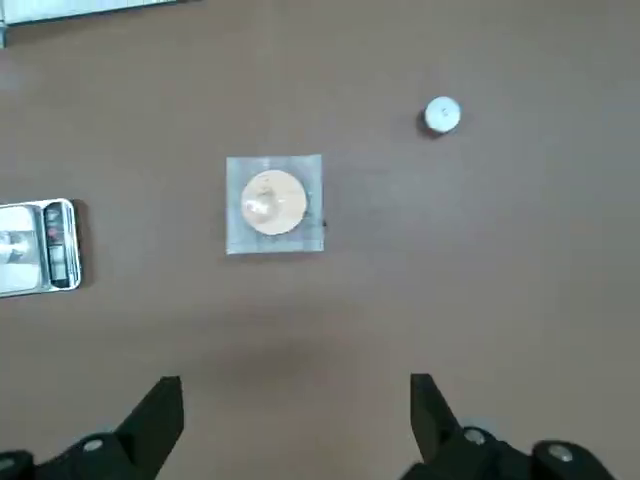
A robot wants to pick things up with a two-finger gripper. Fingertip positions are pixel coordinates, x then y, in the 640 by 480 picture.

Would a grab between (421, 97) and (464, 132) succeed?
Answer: Yes

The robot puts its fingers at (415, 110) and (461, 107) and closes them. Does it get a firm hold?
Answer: Yes

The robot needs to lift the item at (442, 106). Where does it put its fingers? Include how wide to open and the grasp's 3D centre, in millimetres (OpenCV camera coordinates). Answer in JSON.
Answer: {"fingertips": [[421, 105], [456, 133]], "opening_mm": 71, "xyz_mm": [187, -195, 614]}

